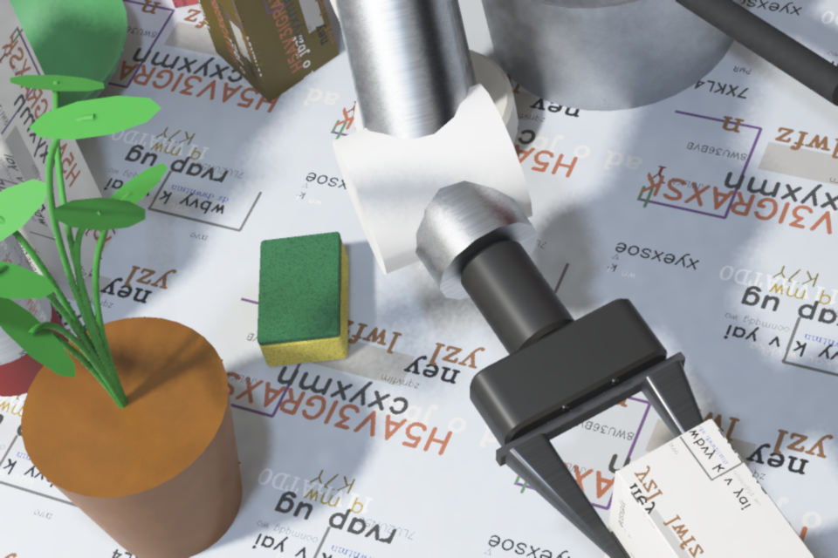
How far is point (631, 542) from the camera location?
1163mm

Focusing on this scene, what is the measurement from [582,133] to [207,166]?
0.29 metres

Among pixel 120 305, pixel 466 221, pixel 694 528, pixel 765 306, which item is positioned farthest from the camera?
pixel 120 305

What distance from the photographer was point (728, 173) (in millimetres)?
1505

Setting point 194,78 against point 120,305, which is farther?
point 194,78

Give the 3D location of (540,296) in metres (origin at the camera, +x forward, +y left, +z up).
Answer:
(1.245, -0.072, -0.010)

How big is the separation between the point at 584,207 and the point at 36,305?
1.297 ft

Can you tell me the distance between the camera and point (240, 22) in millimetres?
1549

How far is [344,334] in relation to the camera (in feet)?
4.79

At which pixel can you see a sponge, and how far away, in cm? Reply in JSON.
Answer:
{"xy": [303, 299], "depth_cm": 146.1}

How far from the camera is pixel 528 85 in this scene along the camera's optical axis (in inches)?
62.05

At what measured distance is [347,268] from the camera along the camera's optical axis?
4.948 ft

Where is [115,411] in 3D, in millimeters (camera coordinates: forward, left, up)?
(1323, 192, -84)

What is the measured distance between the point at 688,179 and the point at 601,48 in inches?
4.45

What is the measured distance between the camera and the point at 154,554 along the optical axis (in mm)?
1380

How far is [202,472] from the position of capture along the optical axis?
1.31m

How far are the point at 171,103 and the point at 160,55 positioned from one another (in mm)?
54

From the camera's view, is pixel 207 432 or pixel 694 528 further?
pixel 207 432
